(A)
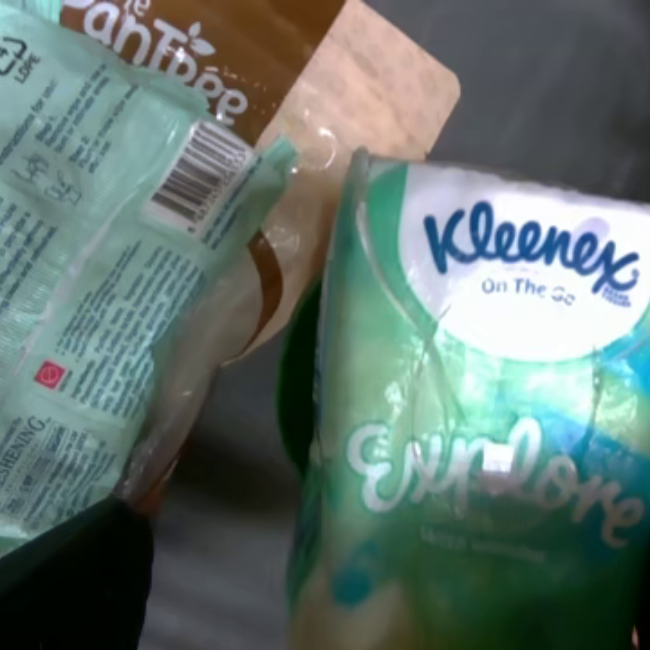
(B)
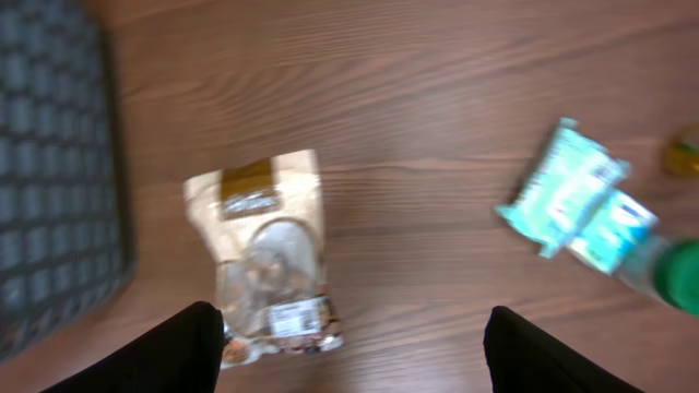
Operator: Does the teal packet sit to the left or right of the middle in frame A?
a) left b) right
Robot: a)
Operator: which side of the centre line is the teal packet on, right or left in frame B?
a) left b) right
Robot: b)
